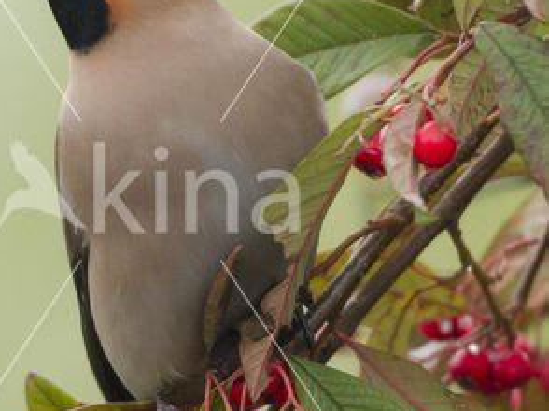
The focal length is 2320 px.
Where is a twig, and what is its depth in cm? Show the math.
Location: (417, 241)
Edges: (320, 359), (508, 137)
Span in pixels = sqrt((508 - 320)^2 + (359 - 137)^2) = 291 px
Physical span ≈ 7.1 cm
Distance from the camera = focal length * physical span / span in pixels = 2320 * 7.1 / 291 = 56.6 cm
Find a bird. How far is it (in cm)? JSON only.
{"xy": [163, 148], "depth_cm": 68.2}
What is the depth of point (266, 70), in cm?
69.0
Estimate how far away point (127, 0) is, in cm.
72.0
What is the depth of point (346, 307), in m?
0.587
